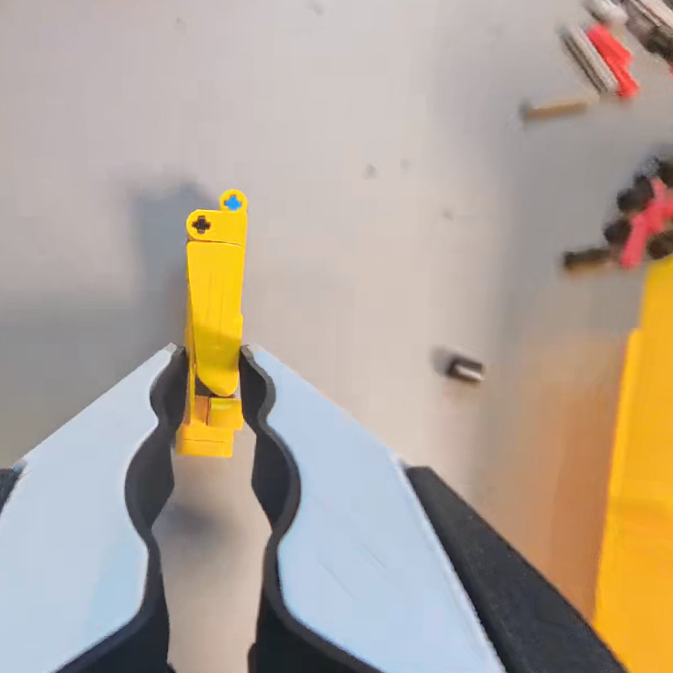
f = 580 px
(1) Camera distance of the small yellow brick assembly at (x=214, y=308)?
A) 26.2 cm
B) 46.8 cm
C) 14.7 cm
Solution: C) 14.7 cm
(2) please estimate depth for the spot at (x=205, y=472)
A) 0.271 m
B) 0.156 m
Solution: B) 0.156 m
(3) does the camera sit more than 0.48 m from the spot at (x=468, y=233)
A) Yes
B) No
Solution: B) No
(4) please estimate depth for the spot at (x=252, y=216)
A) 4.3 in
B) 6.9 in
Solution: B) 6.9 in
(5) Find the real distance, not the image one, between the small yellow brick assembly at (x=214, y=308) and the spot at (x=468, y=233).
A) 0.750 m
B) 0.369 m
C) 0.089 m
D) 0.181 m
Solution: C) 0.089 m
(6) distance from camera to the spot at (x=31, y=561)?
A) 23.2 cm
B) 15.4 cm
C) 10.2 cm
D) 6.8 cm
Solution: D) 6.8 cm
